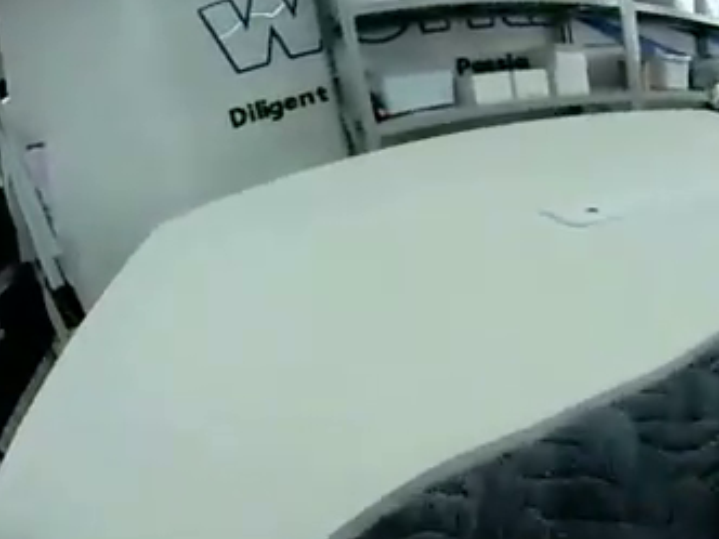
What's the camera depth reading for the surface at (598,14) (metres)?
2.43 meters.
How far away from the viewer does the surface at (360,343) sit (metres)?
0.24 meters.
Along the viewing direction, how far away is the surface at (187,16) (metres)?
2.09 meters.
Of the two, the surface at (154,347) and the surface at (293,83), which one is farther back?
The surface at (293,83).
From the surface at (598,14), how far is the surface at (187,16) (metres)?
2.48 meters.
